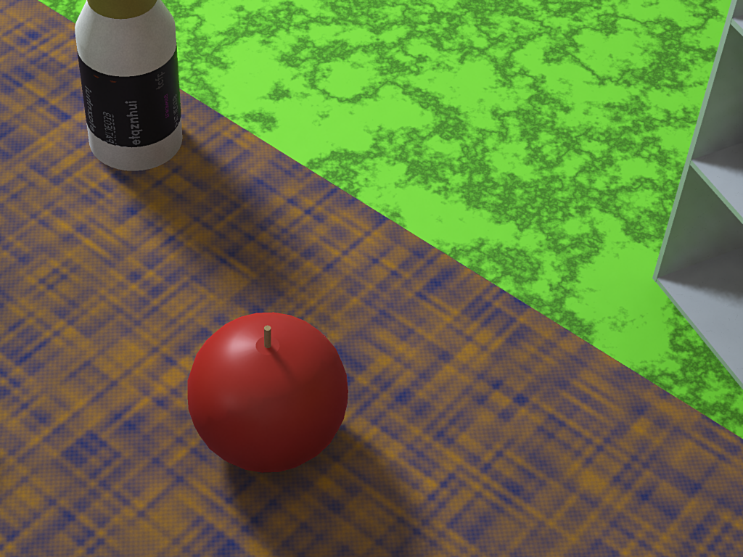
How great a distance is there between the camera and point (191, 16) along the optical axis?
6.809 ft

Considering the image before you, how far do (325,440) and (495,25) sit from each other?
1602 mm

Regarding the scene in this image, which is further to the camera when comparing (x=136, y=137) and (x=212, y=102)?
(x=212, y=102)

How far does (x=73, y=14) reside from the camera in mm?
2066

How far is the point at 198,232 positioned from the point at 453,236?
1.17 m

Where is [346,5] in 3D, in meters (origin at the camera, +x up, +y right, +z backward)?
(0.387, -0.035, -2.108)

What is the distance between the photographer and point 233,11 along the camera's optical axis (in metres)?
2.09

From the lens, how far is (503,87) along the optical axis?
200.7 cm

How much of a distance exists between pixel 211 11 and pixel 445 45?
1.087ft

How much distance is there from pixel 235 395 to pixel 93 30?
7.43 inches

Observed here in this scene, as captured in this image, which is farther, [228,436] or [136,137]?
[136,137]

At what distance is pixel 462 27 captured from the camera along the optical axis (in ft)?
6.85

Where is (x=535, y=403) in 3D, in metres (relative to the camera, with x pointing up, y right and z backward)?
(-0.051, 0.067, -0.609)

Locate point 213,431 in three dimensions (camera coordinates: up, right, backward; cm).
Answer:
(-5.6, -5.8, -55.0)

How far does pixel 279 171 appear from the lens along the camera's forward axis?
0.69m

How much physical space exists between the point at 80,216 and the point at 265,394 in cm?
17.1

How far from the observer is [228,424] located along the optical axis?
21.44 inches

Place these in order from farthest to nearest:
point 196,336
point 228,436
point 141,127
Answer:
point 141,127 → point 196,336 → point 228,436

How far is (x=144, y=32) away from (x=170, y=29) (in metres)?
0.02

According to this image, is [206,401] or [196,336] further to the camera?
[196,336]

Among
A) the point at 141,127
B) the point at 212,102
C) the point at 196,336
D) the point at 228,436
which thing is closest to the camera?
the point at 228,436

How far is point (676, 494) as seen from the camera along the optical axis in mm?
582

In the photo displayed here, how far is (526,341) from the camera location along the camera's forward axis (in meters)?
0.63
